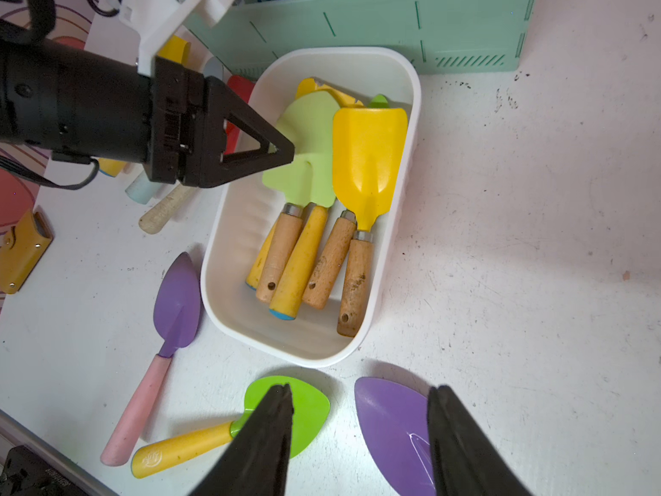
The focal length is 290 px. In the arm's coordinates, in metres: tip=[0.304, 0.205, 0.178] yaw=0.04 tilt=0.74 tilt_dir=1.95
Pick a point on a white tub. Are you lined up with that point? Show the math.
White tub: pixel (368, 71)
Going straight down, the gripper lands at: (423, 345)
Offset right in the image ≈ -0.035 m
Offset up in the image ≈ 0.228 m
Image right, in the arm's axes = (cos(yaw), sin(yaw)) = (cos(0.04), sin(0.04)) = (0.999, 0.040)
Image up, in the arm's axes = (-sin(yaw), cos(yaw)) = (-0.040, 0.999)
Move = offset right · image right + offset up · image up = -0.035 · (0.999, 0.040) + 0.228 · (-0.040, 0.999) = (-0.044, 0.226) m
Target = tip + move = (0.304, 0.205) + (-0.044, 0.226) = (0.260, 0.431) m
Distance to move = √((-0.044)² + 0.226²) = 0.230 m
Lined up (within 0.02 m)? 0.230 ≥ 0.02, so no
